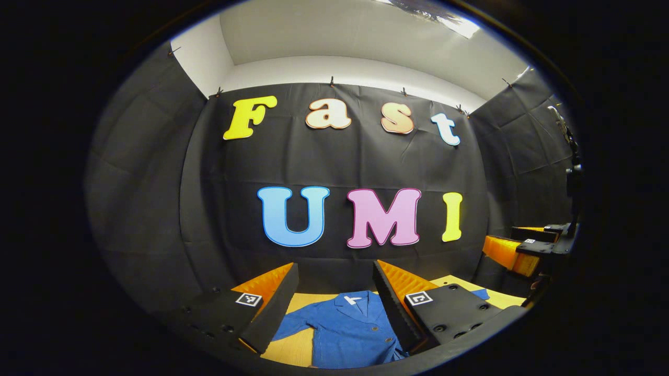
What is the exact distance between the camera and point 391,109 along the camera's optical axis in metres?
0.795

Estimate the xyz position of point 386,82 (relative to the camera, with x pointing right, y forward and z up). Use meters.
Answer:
(0.350, 0.849, 0.850)

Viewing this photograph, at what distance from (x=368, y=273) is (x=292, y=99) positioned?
1150 mm

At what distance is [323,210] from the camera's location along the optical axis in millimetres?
773

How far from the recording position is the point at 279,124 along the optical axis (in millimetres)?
767

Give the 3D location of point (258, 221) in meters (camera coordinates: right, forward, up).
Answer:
(-0.375, 0.760, -0.157)

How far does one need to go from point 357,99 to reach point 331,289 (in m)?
1.199

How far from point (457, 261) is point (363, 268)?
2.188ft

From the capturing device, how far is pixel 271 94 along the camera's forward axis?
0.765m

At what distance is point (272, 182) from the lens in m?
0.764

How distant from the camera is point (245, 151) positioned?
2.486 feet

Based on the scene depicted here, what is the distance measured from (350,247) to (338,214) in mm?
196

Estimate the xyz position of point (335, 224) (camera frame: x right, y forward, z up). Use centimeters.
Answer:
(0.4, 77.5, -16.3)

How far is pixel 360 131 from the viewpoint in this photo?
78.4 cm

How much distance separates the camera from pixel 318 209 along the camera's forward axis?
0.771 metres

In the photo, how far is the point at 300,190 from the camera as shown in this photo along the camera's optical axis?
770mm

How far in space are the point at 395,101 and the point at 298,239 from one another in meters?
1.020

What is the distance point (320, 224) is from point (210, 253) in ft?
2.190

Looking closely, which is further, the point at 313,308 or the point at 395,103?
the point at 395,103

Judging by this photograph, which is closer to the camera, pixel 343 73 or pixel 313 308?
pixel 313 308
